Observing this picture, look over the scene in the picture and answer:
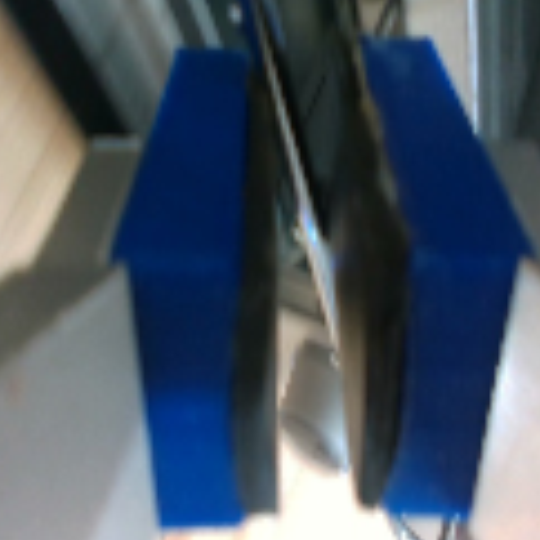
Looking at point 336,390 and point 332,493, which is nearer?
point 336,390

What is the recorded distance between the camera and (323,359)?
8.01 inches

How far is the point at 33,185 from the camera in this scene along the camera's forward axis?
143 mm

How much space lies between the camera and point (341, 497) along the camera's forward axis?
40.7 cm

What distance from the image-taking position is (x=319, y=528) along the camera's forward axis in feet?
1.231

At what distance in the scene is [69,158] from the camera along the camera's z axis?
15.0cm

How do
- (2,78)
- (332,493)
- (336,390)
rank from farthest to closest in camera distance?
1. (332,493)
2. (336,390)
3. (2,78)

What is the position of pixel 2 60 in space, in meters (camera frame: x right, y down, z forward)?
(-0.062, -0.037, 0.130)

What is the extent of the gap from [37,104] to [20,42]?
0.012 metres

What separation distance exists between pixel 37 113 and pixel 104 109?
0.016m

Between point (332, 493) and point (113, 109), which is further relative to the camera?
point (332, 493)

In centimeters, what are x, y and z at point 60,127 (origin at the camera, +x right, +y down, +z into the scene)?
(-5.5, -2.8, 14.6)

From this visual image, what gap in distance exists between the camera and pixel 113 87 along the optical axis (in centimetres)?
14.4

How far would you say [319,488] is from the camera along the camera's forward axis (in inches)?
14.44

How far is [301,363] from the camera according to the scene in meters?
0.206

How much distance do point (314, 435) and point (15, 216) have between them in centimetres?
11.2

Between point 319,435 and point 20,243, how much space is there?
0.109m
